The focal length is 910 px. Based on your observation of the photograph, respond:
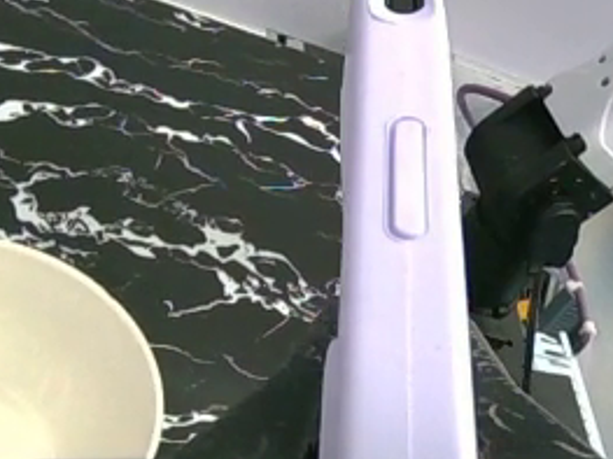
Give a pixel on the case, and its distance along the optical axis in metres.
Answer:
(402, 187), 0.091 metres

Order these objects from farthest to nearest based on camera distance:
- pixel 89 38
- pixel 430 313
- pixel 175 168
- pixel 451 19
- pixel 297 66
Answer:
pixel 451 19 → pixel 297 66 → pixel 89 38 → pixel 175 168 → pixel 430 313

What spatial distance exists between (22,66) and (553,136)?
346 mm

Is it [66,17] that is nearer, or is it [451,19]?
[66,17]

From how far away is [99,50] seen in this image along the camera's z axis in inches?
25.99

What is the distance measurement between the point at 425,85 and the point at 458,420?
1.71 inches

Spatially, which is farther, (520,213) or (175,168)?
(175,168)

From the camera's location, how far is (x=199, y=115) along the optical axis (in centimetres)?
65.7

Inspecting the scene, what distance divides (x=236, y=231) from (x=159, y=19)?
21.9 cm

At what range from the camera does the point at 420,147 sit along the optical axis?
95 millimetres

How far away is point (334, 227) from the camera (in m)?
0.631

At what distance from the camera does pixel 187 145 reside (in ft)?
2.056

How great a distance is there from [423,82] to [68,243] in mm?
452

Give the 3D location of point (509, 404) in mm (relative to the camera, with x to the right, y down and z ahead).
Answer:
(23, 19, 100)

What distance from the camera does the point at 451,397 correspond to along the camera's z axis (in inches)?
2.92

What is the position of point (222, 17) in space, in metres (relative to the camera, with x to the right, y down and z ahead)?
(-0.069, -0.180, 0.783)

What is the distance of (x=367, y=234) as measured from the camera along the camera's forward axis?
0.088m

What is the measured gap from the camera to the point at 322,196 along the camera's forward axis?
64.7 centimetres
